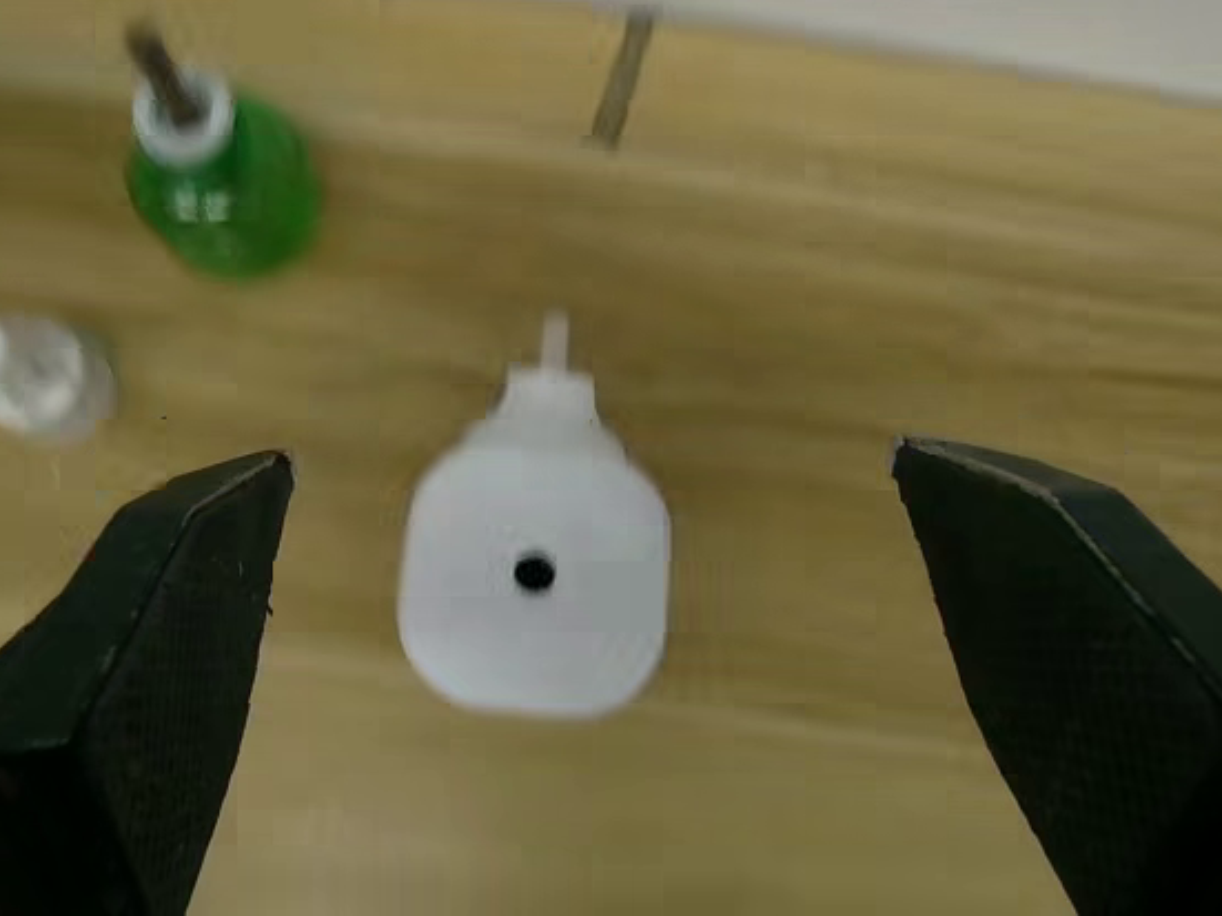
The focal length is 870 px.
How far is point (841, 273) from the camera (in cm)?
24.2
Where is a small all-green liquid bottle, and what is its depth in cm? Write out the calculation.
Pixel: (222, 182)
Edge pixels: (133, 125), (308, 233)
Apparent size = sqrt((308 - 133)^2 + (233 - 125)^2) = 206 px
Real size ≈ 4.9 cm
Distance from the camera = focal length * real size / apparent size = 870 * 4.9 / 206 = 20.7 cm
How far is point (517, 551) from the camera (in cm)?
17.3
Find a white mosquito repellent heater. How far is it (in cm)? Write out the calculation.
Pixel: (533, 595)
Edge pixels: (413, 505), (669, 524)
Apparent size = sqrt((669 - 413)^2 + (524 - 505)^2) = 257 px
Real size ≈ 5.3 cm
Distance from the camera = focal length * real size / apparent size = 870 * 5.3 / 257 = 17.9 cm
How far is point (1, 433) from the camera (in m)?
0.21
